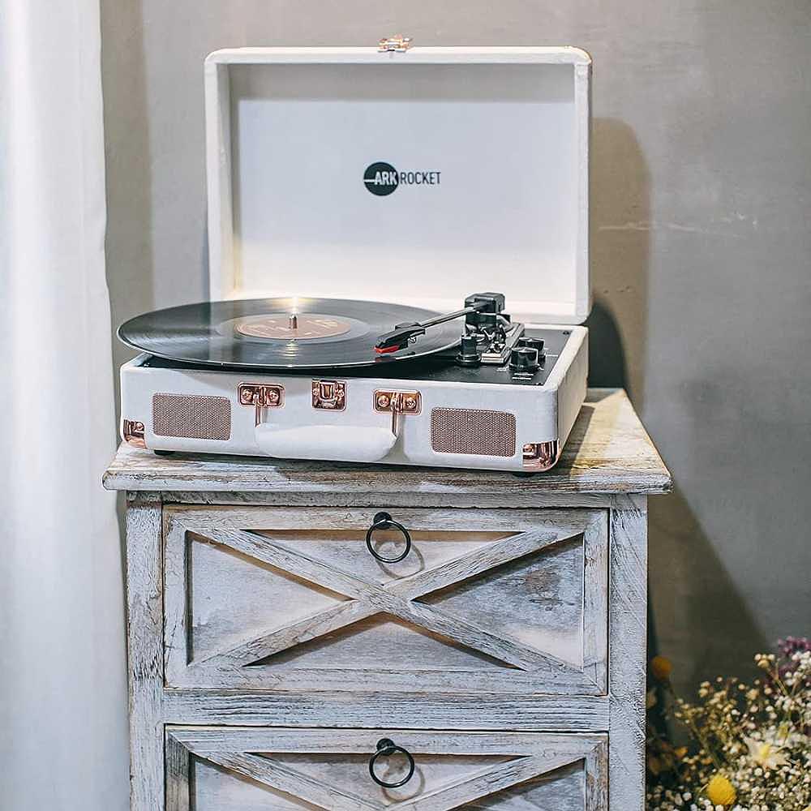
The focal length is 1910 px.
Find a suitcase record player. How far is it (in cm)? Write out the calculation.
Pixel: (392, 241)
Opposite edges: (152, 448), (590, 62)
Size in pixels = sqrt((590 - 152)^2 + (448 - 62)^2) = 584 px
Real size: about 53.8 cm
Depth = focal length * real size / size in pixels = 1910 * 53.8 / 584 = 176.0 cm
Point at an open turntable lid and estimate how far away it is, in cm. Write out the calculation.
Pixel: (400, 174)
Opposite edges: (208, 165), (585, 187)
Size in pixels = sqrt((585 - 208)^2 + (187 - 165)^2) = 378 px
Real size: about 35.4 cm
Depth = focal length * real size / size in pixels = 1910 * 35.4 / 378 = 178.9 cm
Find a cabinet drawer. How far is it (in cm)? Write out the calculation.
Pixel: (381, 607)
Opposite edges: (167, 597), (605, 603)
Size in pixels = sqrt((605 - 167)^2 + (603 - 597)^2) = 438 px
Real size: about 35.8 cm
Depth = focal length * real size / size in pixels = 1910 * 35.8 / 438 = 156.1 cm
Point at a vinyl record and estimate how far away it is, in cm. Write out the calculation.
Pixel: (284, 334)
Opposite edges: (118, 334), (459, 334)
Size in pixels = 459 - 118 = 341 px
Real size: about 28.6 cm
Depth = focal length * real size / size in pixels = 1910 * 28.6 / 341 = 160.2 cm
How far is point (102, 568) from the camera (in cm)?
182.6
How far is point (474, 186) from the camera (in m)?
1.79
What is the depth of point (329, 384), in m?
1.52
